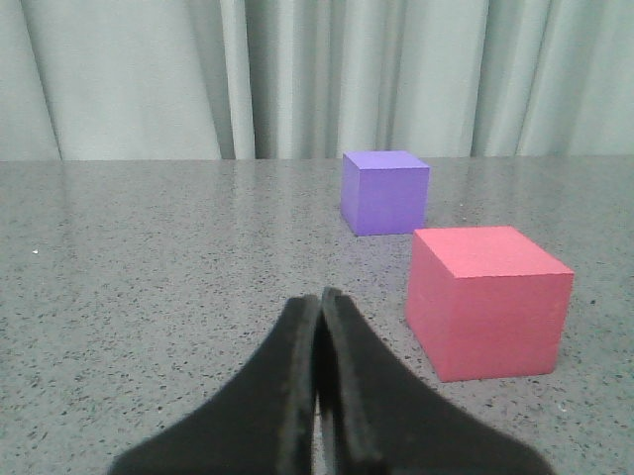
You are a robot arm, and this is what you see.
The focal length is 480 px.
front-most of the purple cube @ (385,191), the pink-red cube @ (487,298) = the pink-red cube
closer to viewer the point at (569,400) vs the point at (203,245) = the point at (569,400)
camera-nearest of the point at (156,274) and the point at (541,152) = the point at (156,274)
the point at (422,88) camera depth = 0.665 m
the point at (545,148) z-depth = 0.722 m
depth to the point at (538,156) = 0.696 m
